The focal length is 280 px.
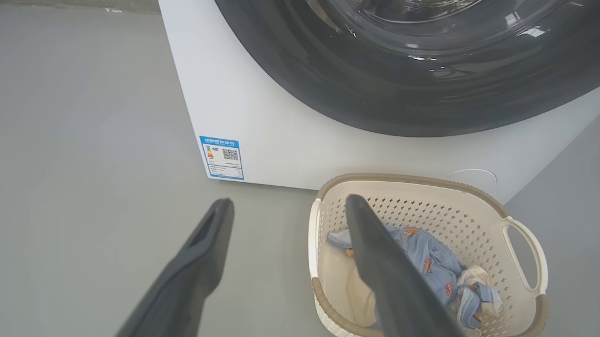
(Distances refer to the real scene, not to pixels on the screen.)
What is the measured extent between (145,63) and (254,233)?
632mm

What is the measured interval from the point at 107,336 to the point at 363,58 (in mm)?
489

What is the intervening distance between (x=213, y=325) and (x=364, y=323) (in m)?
0.210

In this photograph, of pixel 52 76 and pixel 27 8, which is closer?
pixel 52 76

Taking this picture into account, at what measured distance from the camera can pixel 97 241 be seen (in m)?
0.465

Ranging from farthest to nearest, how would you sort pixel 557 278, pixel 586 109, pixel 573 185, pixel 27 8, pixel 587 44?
pixel 27 8 → pixel 573 185 → pixel 557 278 → pixel 586 109 → pixel 587 44

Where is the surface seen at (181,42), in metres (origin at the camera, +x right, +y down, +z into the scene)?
(-0.143, -0.152, 0.331)

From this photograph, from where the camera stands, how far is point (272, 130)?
432mm

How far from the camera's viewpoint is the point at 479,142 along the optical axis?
0.419 meters

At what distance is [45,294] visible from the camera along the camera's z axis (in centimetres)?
40.8

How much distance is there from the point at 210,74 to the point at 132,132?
36.7 cm

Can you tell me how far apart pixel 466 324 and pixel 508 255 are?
0.359 ft

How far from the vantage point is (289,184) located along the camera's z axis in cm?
53.8

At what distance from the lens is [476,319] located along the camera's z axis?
0.362 meters

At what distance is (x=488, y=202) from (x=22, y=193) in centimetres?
79.4

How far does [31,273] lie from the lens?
16.68 inches

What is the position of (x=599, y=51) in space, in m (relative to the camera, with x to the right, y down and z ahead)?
(0.292, -0.114, 0.258)

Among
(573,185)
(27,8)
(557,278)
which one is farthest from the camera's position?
(27,8)

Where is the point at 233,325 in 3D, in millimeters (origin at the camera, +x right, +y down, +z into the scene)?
(-94, 221, 407)

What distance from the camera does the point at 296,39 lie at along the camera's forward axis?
0.967 ft

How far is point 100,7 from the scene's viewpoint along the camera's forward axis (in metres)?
0.997

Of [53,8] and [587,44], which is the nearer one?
[587,44]

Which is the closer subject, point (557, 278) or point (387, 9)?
point (387, 9)
